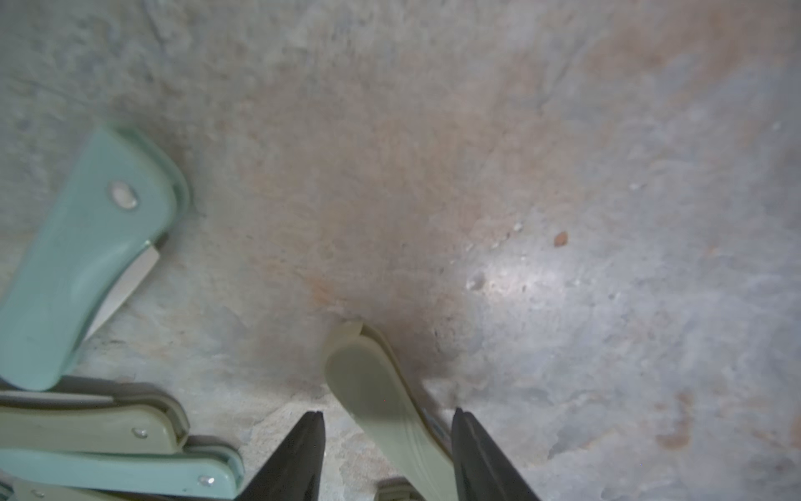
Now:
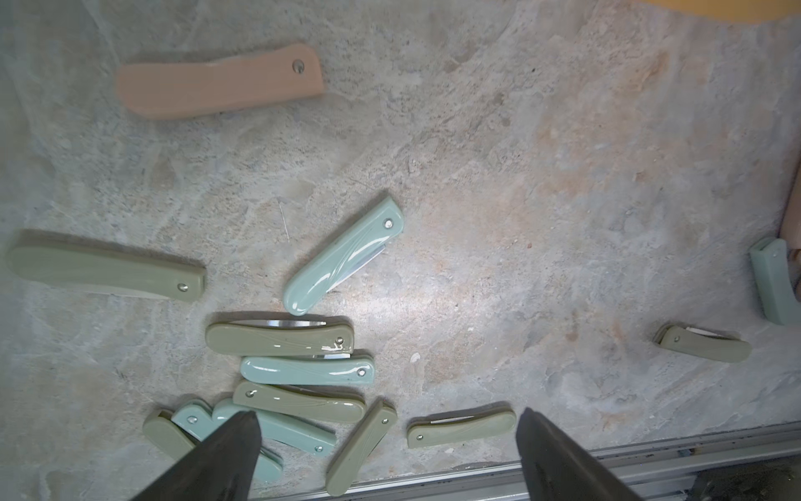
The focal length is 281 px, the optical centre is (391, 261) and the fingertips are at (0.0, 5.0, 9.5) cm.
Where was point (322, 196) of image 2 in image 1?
out of view
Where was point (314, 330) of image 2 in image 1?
[91, 414]
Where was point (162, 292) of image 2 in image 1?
out of view
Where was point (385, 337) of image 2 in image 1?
[247, 421]
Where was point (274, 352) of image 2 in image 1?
[35, 446]
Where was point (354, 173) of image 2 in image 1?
[17, 60]
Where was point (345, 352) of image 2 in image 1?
[165, 448]
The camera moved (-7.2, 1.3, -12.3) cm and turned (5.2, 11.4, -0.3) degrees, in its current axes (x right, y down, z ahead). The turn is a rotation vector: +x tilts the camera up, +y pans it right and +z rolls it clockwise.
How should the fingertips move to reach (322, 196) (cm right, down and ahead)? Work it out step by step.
In image 1: out of view, so can't triangulate
Estimated depth ~ 17.3 cm
Right of the camera ~ -4.2 cm
Down from the camera ~ -3.8 cm
From the fingertips = (right, down, depth) - fingertips = (-4.2, -3.8, 17.3) - (0.0, 5.0, 9.5) = (-4.2, -8.8, 7.8) cm
Between the fingers? no
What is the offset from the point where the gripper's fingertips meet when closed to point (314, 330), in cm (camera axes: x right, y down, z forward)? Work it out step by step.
In image 1: (91, 414)
Lens distortion: small
With the camera's turn undone = (91, 414) rotated by (-5.2, -11.4, 0.3) degrees = (-96, 503)
Shift in x = -96 - 314 = -410 px
Pixels from centre = -96 - 391 = -487 px
Depth = (focal length * move right - pixels from centre * move ahead) / shift = (281 * (-7.2) - (-487) * (-12.3)) / (-410) = (-2023.2 - 5990.1) / (-410) = -8013.3 / (-410) = 19.5 cm
Right of the camera ~ -5.3 cm
Down from the camera ~ 4.5 cm
From the fingertips = (right, down, depth) - fingertips = (-5.3, 4.5, 19.5) - (0.0, 5.0, 9.5) = (-5.3, -0.5, 10.0) cm
Between the fingers? no
